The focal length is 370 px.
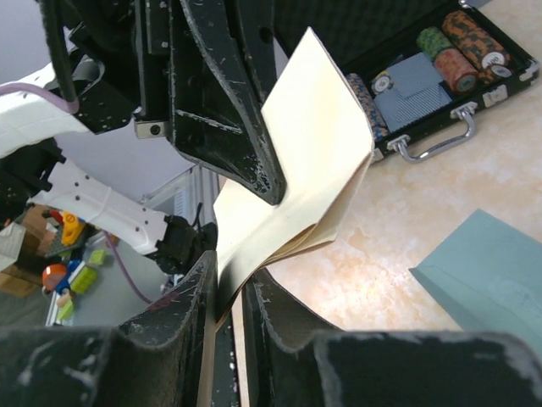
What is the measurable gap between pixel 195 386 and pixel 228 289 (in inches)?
2.14

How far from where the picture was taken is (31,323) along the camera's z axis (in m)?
2.460

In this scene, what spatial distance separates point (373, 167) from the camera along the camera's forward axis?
2.040ft

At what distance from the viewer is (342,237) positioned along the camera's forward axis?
1.915 feet

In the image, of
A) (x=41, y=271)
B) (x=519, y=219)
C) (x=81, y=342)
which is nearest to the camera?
(x=81, y=342)

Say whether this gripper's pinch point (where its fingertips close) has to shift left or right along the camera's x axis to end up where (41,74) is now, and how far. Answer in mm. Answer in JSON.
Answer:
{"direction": "left", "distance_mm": 197}

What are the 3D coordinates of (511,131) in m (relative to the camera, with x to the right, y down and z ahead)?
(0.328, -0.099, 0.528)

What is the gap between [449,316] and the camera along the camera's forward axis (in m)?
0.451

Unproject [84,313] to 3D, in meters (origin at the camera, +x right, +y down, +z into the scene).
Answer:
(-0.455, 0.267, 0.851)

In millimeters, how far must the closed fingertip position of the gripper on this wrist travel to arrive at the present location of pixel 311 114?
64

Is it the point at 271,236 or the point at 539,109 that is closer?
the point at 271,236

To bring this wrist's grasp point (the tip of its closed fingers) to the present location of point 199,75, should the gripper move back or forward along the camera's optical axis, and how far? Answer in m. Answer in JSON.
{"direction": "forward", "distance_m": 0.039}

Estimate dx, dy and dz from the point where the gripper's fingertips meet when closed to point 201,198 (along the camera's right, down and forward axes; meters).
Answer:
(-0.144, -0.032, 0.682)

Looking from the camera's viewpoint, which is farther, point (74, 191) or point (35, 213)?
point (35, 213)

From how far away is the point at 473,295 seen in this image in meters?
0.448

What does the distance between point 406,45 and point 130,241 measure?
592 mm

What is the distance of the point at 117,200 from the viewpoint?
54.3cm

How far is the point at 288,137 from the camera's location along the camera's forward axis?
0.480ft

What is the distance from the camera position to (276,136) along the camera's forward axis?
0.505 feet

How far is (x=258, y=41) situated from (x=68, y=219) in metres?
1.005

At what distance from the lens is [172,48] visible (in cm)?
17.7

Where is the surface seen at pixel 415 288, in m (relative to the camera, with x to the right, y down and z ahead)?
(0.185, 0.110, 0.488)

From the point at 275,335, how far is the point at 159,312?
0.102 ft

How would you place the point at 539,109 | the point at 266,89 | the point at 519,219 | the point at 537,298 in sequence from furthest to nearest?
the point at 539,109 → the point at 519,219 → the point at 537,298 → the point at 266,89

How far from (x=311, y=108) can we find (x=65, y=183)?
46.4 centimetres

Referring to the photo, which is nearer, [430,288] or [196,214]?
[430,288]

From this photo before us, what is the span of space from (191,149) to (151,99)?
3.7 cm
